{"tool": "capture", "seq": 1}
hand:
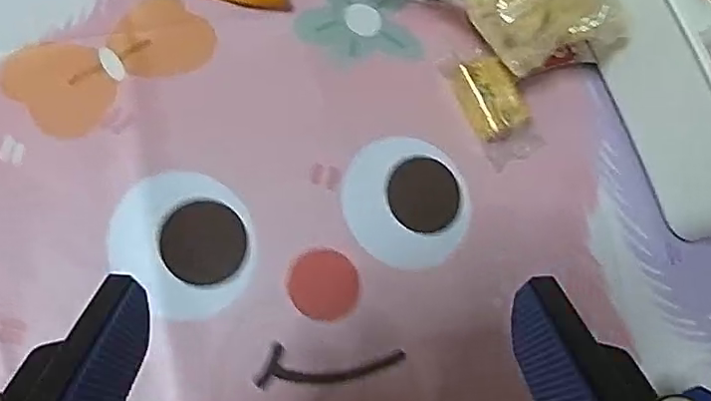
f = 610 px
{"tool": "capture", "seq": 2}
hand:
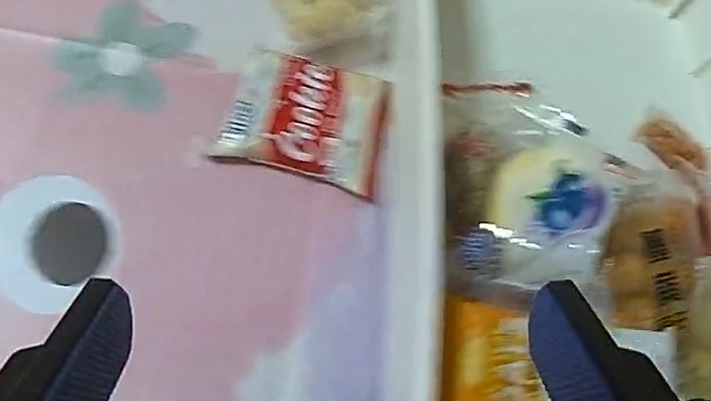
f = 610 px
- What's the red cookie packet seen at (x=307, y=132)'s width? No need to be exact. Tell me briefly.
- About 0.08 m across.
